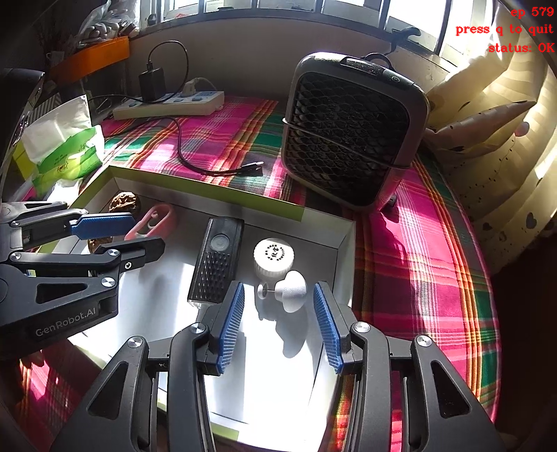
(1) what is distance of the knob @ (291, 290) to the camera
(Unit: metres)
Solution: 0.122 m.
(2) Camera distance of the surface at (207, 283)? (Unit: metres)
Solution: 0.121 m.
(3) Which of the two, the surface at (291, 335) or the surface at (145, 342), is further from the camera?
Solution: The surface at (291, 335).
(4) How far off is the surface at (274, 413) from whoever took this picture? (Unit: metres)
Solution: 0.093 m.
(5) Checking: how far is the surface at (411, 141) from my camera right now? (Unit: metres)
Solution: 0.122 m.
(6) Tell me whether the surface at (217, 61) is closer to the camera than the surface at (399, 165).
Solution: No.
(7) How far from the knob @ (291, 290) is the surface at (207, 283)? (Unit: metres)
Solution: 0.050 m.
